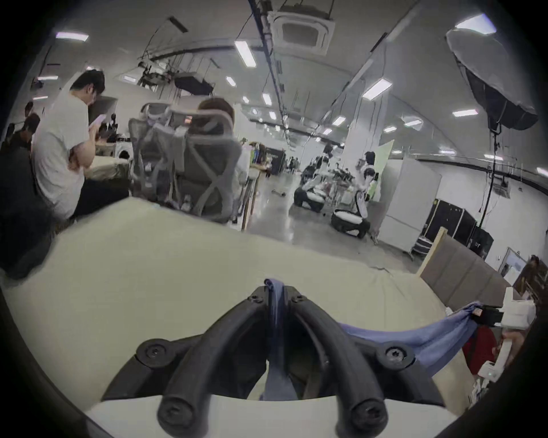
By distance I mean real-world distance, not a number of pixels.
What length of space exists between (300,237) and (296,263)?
1.60 m

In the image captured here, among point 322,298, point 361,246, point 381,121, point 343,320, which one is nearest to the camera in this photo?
point 343,320

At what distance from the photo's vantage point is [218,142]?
60.1 cm

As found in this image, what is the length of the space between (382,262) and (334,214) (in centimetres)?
115.1

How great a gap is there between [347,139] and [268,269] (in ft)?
19.01

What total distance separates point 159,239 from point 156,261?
0.13 metres

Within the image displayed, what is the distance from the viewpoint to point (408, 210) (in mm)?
2354

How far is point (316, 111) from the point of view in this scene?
5979 millimetres

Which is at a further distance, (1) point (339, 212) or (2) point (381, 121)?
(2) point (381, 121)

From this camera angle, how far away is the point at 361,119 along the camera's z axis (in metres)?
4.46

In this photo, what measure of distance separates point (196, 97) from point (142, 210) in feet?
22.67

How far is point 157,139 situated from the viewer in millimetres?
619

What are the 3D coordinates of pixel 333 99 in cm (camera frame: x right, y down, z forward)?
(246.7, -500.9, 528.5)

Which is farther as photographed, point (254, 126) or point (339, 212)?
point (254, 126)

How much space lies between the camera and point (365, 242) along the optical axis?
2.64 meters

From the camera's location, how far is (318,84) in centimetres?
489.0

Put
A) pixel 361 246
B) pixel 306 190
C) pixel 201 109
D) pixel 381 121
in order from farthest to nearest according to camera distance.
1. pixel 381 121
2. pixel 306 190
3. pixel 361 246
4. pixel 201 109

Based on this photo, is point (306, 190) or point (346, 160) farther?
point (346, 160)

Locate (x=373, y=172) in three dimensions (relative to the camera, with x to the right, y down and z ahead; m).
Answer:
(1.616, -0.770, 2.275)

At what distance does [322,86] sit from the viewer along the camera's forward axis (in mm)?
4924

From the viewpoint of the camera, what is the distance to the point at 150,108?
692 millimetres

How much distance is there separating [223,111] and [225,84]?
23.918 feet

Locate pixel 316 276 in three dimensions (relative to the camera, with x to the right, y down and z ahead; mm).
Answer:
(164, 223, 596)
